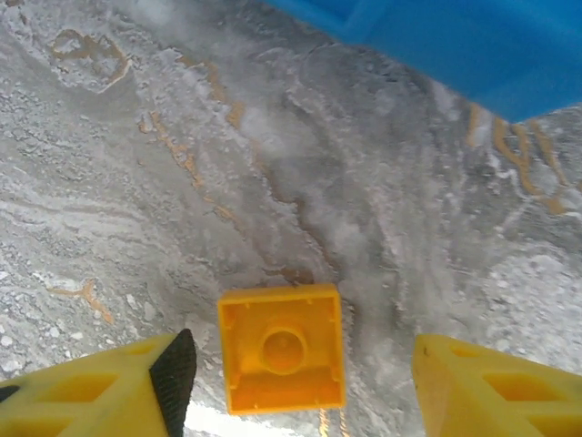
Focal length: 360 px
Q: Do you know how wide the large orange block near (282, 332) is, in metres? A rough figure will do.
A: approx. 0.03 meters
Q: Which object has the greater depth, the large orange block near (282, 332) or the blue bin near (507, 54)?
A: the large orange block
